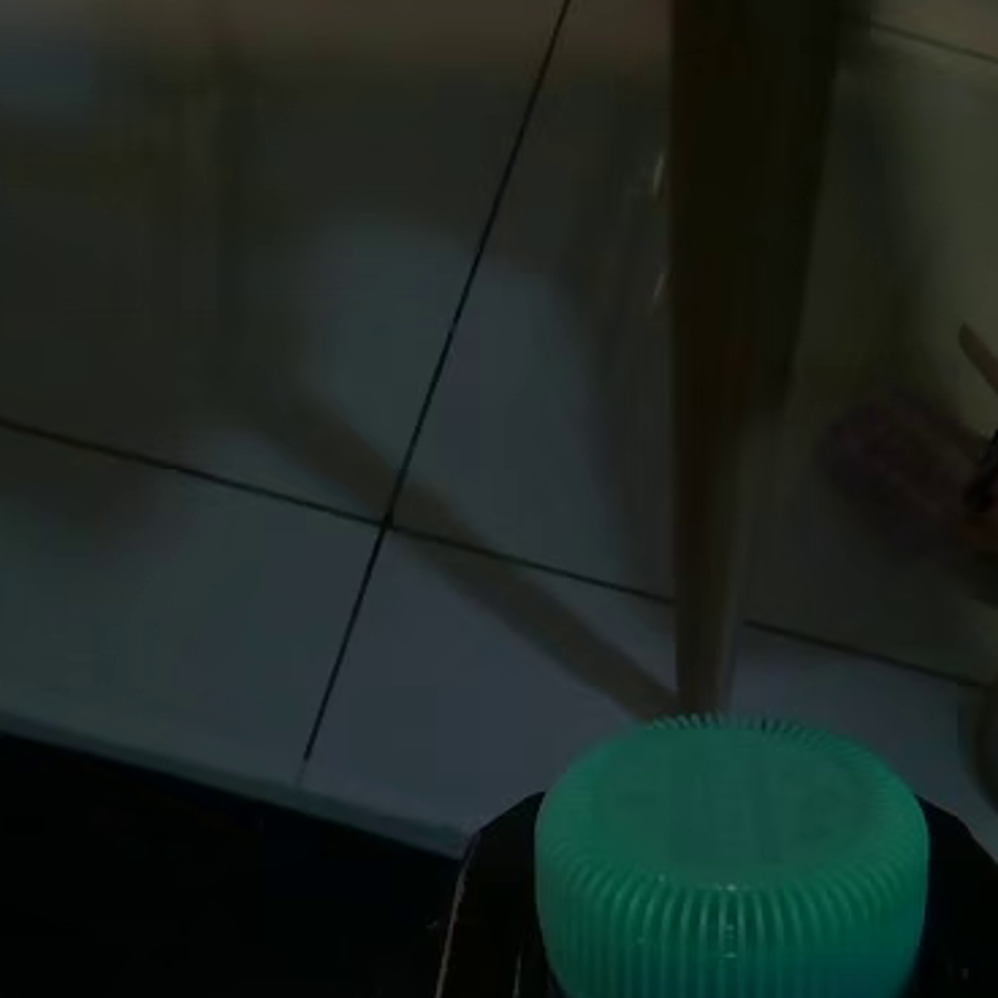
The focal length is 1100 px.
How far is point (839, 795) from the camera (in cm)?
7.4
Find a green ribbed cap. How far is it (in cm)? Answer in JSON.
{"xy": [733, 896], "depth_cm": 6.5}
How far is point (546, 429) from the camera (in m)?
0.682
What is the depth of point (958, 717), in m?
0.649
